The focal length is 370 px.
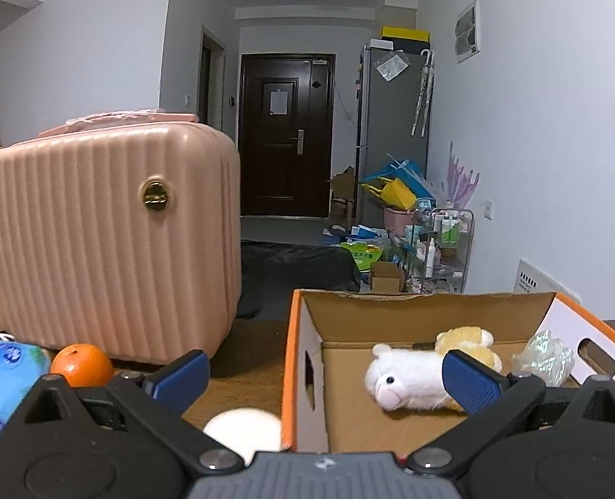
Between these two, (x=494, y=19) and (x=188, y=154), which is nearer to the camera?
(x=188, y=154)

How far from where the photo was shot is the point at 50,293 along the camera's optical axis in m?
0.306

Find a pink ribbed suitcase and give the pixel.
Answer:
(109,240)

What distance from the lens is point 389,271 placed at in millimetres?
2223

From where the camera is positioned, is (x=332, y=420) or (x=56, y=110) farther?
(x=56, y=110)

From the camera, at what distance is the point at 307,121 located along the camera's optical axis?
4.418 m

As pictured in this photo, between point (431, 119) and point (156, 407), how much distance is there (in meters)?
2.927

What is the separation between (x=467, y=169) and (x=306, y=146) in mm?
2872

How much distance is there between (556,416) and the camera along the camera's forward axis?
7.6 cm

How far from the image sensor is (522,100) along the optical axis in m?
1.254

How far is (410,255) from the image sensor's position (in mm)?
2182

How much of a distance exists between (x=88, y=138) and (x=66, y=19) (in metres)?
3.093

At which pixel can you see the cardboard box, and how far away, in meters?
(297, 376), 0.243 meters

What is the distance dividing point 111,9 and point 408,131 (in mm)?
2557

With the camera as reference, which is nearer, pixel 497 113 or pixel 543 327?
pixel 543 327

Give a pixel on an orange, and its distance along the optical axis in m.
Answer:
(81, 366), 0.259 m

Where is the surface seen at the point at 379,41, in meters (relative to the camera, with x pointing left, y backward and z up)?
(-0.551, -2.531, 1.665)

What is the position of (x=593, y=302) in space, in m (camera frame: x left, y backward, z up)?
(-0.845, -0.833, -0.150)

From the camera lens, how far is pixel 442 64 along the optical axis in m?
2.282

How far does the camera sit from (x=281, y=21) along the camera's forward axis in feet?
12.938
